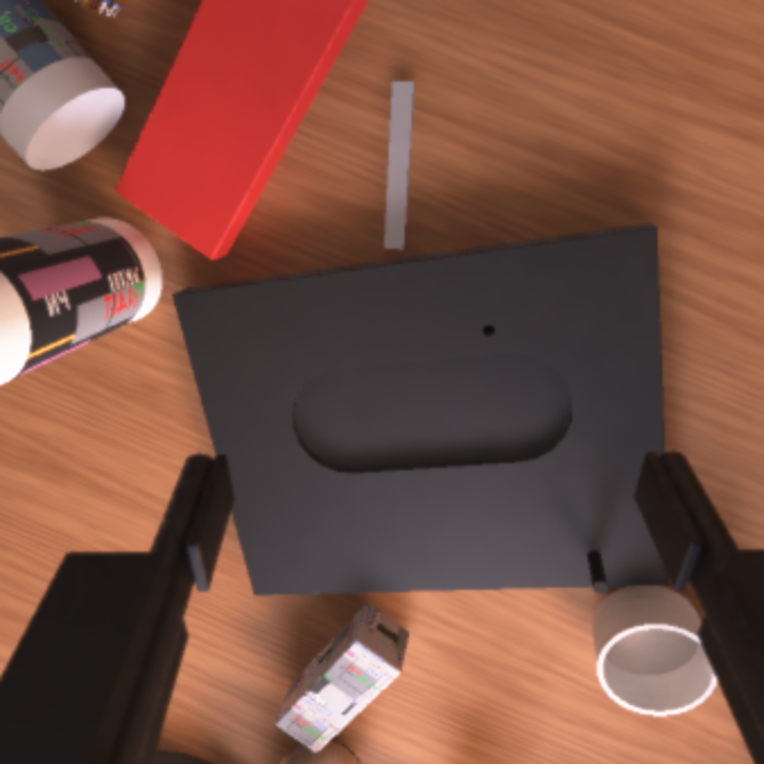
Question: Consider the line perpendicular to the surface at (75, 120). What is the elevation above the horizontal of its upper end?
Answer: 0 deg

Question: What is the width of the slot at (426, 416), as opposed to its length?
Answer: 5 cm

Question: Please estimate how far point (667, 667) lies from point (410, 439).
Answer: 18 cm

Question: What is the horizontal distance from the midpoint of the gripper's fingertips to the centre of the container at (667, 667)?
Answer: 19 cm

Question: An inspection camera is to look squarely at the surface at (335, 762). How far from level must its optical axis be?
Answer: 0 deg

